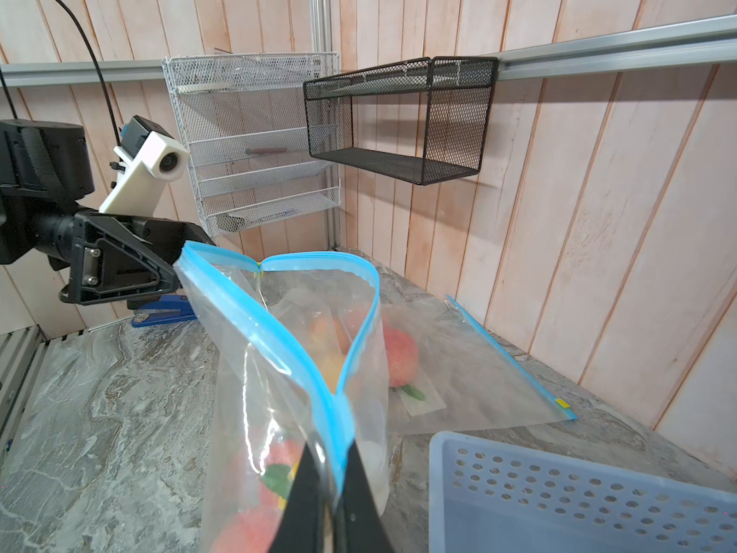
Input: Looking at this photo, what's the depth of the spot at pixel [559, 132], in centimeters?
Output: about 42.5 centimeters
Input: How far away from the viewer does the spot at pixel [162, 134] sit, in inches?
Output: about 9.4 inches
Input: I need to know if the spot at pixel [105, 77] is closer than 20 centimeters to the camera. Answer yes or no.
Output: no
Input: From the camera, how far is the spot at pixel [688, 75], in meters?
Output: about 0.337 meters
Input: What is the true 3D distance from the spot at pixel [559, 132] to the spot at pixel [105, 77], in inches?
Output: about 28.9 inches
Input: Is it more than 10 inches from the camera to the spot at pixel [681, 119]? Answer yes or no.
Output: yes
